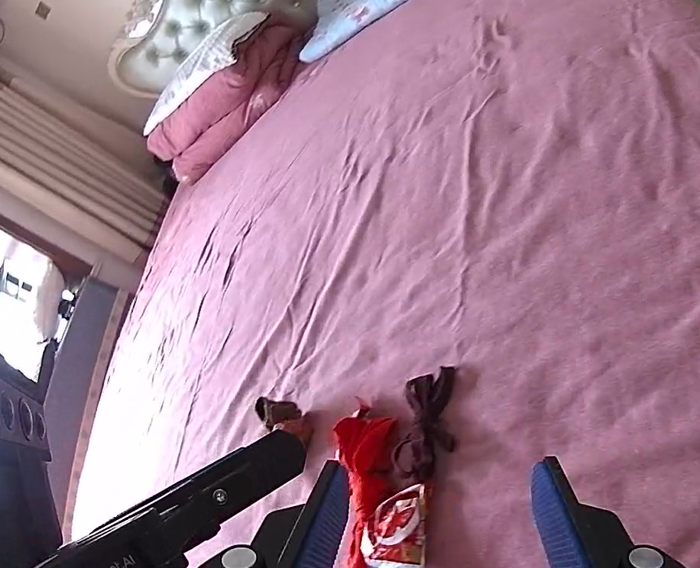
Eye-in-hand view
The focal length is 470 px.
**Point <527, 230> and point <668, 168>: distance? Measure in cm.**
15.8

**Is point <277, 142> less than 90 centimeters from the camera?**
No.

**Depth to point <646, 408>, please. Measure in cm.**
28.1

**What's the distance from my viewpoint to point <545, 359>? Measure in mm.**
366

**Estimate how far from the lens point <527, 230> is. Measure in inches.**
17.7

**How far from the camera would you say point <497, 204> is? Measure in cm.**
50.1

